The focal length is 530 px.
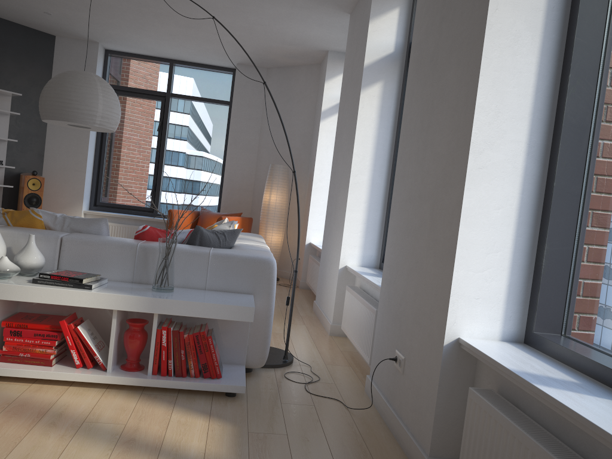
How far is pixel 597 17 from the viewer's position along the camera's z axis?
2074 millimetres

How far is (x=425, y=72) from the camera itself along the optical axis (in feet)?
9.02

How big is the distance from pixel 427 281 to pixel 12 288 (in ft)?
6.57

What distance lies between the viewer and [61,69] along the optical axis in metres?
7.49

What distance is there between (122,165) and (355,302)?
552 centimetres

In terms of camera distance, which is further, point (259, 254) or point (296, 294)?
point (296, 294)

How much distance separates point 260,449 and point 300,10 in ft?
14.4

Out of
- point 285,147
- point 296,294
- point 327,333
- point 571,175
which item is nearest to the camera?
point 571,175

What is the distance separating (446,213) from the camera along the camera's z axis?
226 centimetres

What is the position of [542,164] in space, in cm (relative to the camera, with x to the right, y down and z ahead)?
(95, -26, 214)

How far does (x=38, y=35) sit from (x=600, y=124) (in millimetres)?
7441

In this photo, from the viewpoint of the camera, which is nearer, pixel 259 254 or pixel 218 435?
pixel 218 435

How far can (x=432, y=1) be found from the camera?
2.77 meters

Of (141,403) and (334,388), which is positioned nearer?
(141,403)

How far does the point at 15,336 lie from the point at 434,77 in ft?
8.13

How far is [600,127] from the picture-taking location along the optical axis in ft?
6.70

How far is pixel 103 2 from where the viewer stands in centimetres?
582

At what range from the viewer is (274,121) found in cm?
771

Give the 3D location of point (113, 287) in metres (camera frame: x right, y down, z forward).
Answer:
(-1.03, 0.31, 2.84)

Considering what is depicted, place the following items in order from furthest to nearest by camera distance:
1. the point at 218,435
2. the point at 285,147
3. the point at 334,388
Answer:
1. the point at 285,147
2. the point at 334,388
3. the point at 218,435

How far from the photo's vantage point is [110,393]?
8.75ft

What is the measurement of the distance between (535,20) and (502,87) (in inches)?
11.7

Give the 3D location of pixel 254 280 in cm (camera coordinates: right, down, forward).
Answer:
(-30, 30, 312)
